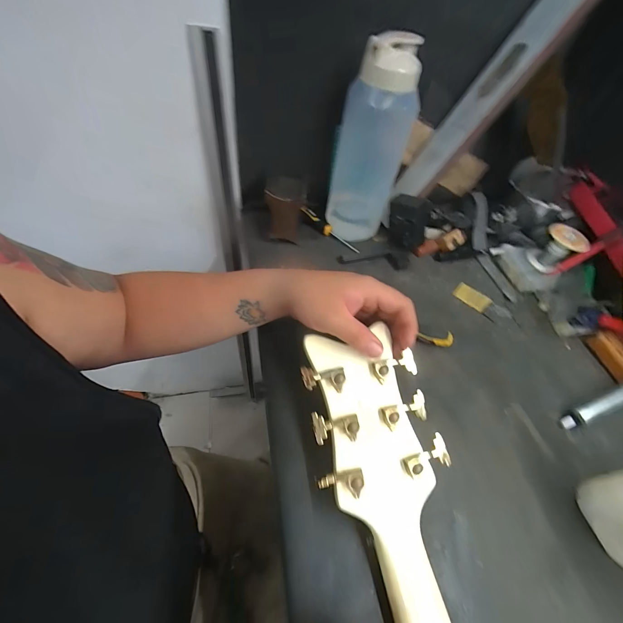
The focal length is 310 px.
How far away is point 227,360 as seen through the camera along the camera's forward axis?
41.81 inches

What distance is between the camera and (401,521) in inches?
10.51

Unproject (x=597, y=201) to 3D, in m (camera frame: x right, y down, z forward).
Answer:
(0.442, -0.170, 0.471)

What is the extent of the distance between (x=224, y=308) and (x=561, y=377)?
444 millimetres

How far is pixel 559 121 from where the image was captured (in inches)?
17.01

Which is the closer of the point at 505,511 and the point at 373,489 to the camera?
the point at 373,489

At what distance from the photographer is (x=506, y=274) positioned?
51.9 centimetres

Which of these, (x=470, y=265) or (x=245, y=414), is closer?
(x=470, y=265)

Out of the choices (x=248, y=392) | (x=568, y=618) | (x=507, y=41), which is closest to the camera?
(x=568, y=618)

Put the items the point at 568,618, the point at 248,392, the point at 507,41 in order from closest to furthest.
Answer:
the point at 568,618 → the point at 507,41 → the point at 248,392

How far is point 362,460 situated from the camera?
0.286m

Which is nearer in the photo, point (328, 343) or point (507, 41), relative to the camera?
point (328, 343)

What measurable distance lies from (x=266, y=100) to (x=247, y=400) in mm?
927

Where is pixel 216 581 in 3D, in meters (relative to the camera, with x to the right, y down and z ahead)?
(-0.125, 0.358, 0.405)

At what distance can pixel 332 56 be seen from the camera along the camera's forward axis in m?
0.341

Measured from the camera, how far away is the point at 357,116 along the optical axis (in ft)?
1.269

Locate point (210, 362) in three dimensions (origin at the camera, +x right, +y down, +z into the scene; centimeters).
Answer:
(-35.2, 17.9, 106.5)

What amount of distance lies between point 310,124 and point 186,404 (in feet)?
3.186

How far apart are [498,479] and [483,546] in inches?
2.69

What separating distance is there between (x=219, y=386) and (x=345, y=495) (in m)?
0.889

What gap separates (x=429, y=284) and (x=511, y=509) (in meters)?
0.301

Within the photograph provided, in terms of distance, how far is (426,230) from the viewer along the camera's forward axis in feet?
1.806

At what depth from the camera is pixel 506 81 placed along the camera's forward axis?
0.403 m
